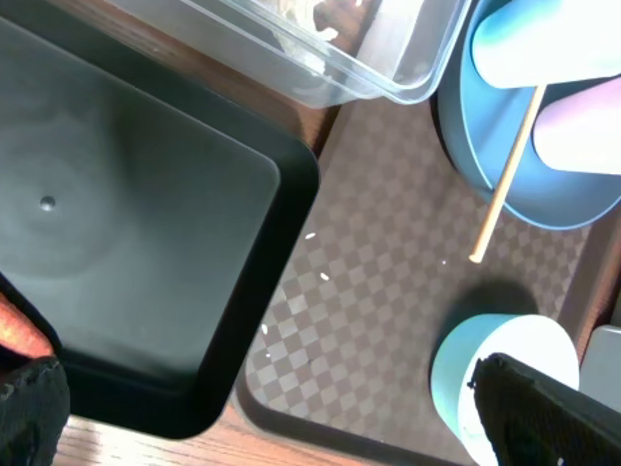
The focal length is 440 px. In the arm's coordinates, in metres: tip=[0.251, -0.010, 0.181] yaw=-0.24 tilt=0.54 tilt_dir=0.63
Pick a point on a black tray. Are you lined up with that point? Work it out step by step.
Black tray: at (116, 193)
Going straight down, the gripper lands at: (155, 261)
Gap right in the picture: about -0.024 m
Gap up in the picture: about 0.042 m
Picture right, in the arm's axes = (cos(yaw), sin(yaw)) = (cos(-0.24), sin(-0.24)) = (0.971, -0.238)
Picture up, in the arm's axes = (-sin(yaw), cos(yaw)) = (0.238, 0.971)
Move = gap right * picture right + gap up * picture up = -0.024 * (0.971, -0.238) + 0.042 * (0.238, 0.971) = (-0.013, 0.046) m
Target = tip + move = (0.251, -0.010) + (-0.013, 0.046) = (0.238, 0.036) m
Length of the move = sqrt((-0.013)^2 + 0.046^2) = 0.048 m
Lined up (within 0.02 m)? 0.048 >= 0.02, so no
